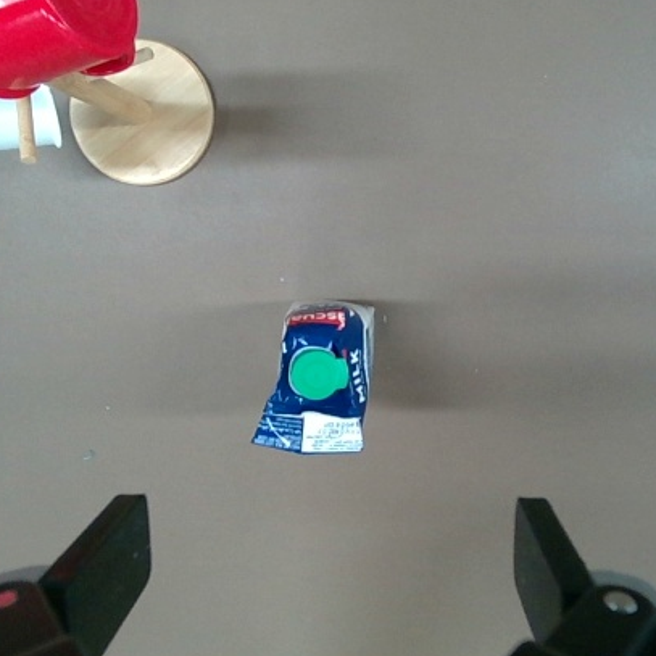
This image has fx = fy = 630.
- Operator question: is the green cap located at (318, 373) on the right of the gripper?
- No
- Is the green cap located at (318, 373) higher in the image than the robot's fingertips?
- Yes
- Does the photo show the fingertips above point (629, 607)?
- Yes
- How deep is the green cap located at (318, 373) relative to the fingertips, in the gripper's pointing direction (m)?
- 0.224 m
